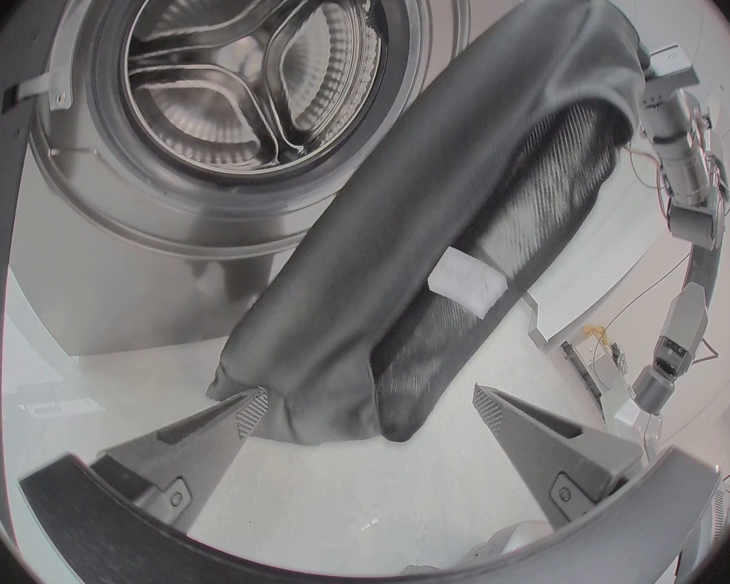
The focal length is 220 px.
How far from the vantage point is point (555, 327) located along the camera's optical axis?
1.306 meters

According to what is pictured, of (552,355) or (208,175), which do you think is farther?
(552,355)

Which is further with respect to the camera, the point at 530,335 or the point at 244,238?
the point at 530,335

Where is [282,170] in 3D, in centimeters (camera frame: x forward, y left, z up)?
(27.1, 11.6, 17.0)

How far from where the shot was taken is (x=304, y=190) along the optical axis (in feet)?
0.816

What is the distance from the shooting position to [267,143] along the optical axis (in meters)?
0.408

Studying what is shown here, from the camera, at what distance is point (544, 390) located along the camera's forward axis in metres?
1.013

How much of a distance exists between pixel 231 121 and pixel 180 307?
14.49 inches

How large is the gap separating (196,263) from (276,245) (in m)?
0.110

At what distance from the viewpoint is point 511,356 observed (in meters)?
1.043

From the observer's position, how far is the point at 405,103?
0.207 m

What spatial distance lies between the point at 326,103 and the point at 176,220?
44.5 cm

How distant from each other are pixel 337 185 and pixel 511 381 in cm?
109.9

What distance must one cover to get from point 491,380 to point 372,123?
961 millimetres

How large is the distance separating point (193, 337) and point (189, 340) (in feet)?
0.039

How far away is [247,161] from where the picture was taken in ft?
1.325

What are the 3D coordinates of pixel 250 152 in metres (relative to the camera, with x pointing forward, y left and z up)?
(0.397, 0.254, 0.304)

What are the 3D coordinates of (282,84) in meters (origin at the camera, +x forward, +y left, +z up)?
(0.313, 0.165, 0.410)

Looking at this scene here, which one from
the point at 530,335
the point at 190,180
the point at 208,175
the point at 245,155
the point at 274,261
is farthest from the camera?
the point at 530,335

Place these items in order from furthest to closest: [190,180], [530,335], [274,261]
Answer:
1. [530,335]
2. [274,261]
3. [190,180]

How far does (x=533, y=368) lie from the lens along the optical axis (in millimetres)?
1125

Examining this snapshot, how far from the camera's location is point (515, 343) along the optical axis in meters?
1.198

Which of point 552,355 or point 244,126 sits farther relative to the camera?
point 552,355
